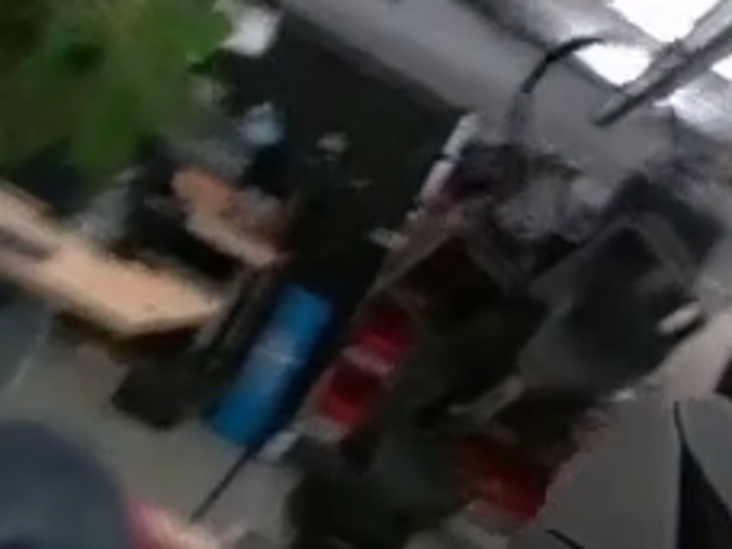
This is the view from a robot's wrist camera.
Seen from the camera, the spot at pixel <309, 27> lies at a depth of 5.28 meters.
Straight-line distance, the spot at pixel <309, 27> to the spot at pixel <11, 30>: 4.96 meters.
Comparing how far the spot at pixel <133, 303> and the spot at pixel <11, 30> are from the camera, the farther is the spot at pixel <133, 303>.
